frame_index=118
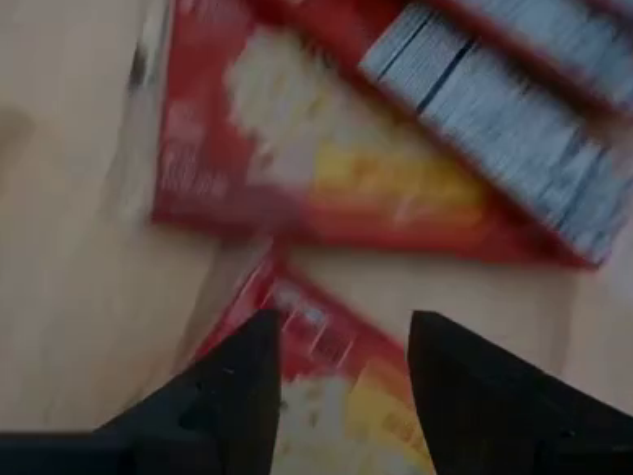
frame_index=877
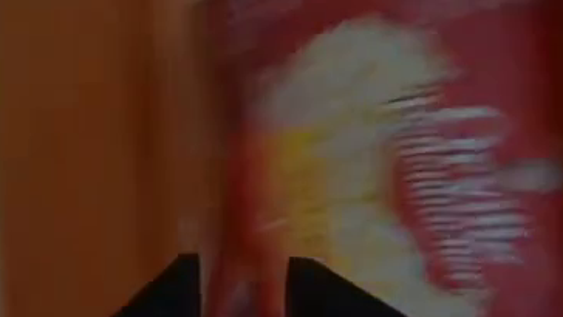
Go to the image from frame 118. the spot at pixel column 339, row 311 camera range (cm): 16.7
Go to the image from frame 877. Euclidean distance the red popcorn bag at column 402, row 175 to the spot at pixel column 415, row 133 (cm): 1.4
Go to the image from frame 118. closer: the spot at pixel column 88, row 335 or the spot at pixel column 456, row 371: spot at pixel column 456, row 371
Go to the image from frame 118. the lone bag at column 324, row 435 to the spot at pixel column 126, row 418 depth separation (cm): 9.8
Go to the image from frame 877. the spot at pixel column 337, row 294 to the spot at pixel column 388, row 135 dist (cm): 9.2
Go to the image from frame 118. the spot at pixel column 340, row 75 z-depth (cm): 17.8
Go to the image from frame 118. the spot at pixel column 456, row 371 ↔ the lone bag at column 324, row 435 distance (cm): 9.1
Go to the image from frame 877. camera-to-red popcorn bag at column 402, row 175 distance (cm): 16.6
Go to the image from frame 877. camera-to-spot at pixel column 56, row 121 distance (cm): 14.2
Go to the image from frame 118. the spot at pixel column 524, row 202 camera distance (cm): 18.2
